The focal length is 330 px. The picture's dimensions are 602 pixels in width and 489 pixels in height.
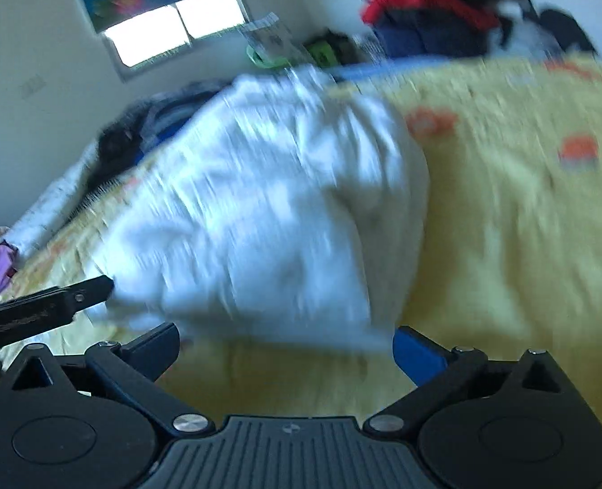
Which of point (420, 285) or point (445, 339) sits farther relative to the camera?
point (420, 285)

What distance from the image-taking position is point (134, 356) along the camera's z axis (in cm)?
9.1

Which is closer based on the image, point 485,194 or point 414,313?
point 414,313

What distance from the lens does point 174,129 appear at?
28.24 inches

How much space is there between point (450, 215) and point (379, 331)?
0.415 ft

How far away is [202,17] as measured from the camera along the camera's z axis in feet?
6.150

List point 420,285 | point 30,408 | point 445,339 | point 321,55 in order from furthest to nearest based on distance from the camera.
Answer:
1. point 321,55
2. point 420,285
3. point 445,339
4. point 30,408

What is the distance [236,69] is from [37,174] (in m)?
1.517

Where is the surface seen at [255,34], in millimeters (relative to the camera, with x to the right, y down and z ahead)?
(-282, -1357, 1839)

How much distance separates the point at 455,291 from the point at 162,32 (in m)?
2.347

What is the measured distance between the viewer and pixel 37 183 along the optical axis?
59.17 inches

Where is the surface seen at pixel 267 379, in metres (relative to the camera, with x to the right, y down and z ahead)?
(-0.020, 0.081, 0.187)

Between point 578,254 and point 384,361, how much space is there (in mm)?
153

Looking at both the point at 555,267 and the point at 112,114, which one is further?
the point at 112,114

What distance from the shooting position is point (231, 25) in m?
2.022

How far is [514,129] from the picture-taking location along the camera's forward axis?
1.048ft

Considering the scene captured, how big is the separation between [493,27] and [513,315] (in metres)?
1.586

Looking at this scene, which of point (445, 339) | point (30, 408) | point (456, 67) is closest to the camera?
point (30, 408)

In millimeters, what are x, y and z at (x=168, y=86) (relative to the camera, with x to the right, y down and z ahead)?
(-852, -1027, 1877)

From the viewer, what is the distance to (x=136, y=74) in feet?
5.646

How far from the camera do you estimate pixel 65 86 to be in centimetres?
145.2

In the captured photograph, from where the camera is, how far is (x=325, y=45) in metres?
2.069

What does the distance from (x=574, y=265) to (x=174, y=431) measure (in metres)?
0.232
